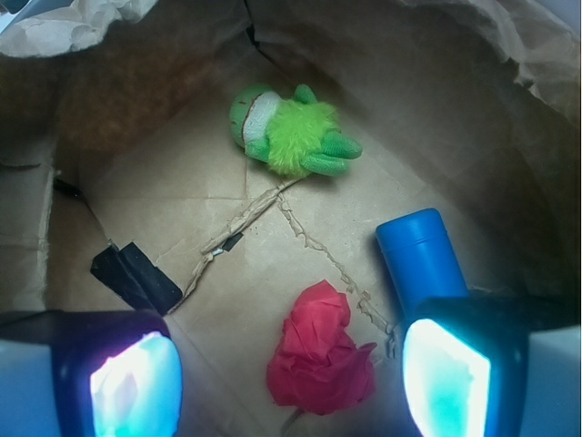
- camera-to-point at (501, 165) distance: 0.142 metres
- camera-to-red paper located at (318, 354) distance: 0.124 metres
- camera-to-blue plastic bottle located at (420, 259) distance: 0.141 metres
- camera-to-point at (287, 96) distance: 0.192 metres
